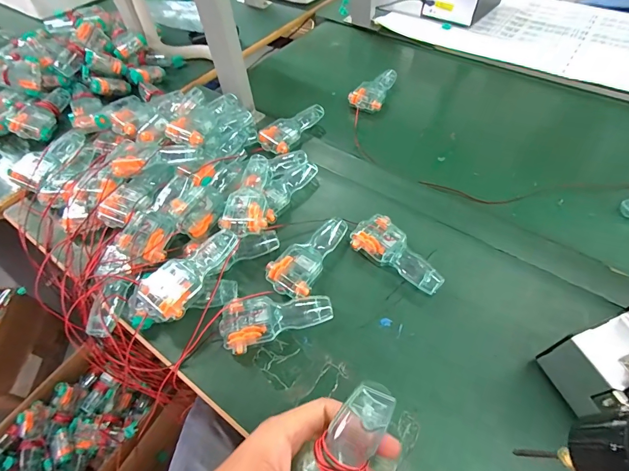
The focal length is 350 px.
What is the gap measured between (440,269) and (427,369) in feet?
0.42

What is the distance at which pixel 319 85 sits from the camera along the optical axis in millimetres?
696

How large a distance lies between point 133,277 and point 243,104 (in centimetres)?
34.7

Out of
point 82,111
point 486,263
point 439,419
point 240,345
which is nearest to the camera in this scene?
point 439,419

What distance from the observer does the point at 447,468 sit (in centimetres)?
32.4

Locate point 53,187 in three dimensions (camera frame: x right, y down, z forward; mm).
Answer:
(-388, -72, 525)

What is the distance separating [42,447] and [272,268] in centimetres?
77.6

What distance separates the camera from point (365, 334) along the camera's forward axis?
0.40 m

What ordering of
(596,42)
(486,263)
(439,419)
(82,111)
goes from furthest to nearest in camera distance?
(596,42) → (82,111) → (486,263) → (439,419)

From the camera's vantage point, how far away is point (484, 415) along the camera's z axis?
1.098ft

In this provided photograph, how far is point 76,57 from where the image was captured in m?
0.66

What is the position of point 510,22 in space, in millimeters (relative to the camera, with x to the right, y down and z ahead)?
(460, -501, 830)

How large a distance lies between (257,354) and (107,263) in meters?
0.22

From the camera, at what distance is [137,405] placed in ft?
2.76

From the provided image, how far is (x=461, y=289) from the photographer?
0.43 meters

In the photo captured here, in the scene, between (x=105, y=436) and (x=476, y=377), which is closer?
(x=476, y=377)

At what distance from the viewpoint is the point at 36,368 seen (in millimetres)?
1030

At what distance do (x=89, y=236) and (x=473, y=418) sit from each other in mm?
498

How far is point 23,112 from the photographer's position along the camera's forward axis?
599mm

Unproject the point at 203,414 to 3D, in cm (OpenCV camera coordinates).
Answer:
(-17.6, 28.6, 56.2)

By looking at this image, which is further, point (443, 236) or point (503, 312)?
point (443, 236)

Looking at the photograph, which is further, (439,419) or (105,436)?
(105,436)

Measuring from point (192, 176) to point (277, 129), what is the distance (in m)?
0.17
